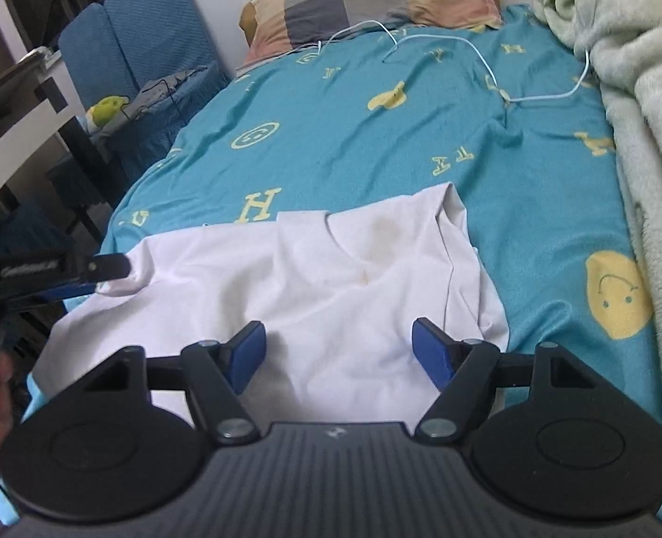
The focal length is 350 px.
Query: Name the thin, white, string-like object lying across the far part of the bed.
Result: A white cable
Query: Compute the depth of the white shirt at (x=314, y=292) in camera coordinates. (in mm)
Result: 190
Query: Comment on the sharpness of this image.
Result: The image is somewhat soft and grainy, though the main objects are still easy to make out.
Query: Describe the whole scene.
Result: A black gripper with blue fingertip pads is in front of a white cloth garment lying on a bed with a teal, yellow-patterned sheet. A white cable runs across the far part of the bed near a checked pillow, and a pale fuzzy blanket lies along the right side. A blue chair with some items on it stands at the left.
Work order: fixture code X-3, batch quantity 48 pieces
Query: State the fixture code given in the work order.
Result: X-3
